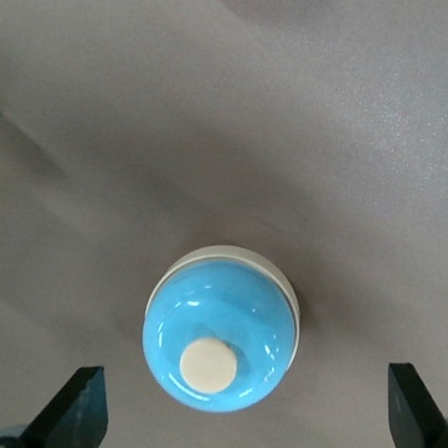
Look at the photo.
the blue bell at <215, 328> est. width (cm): 5.8
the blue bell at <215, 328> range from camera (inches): 6.6
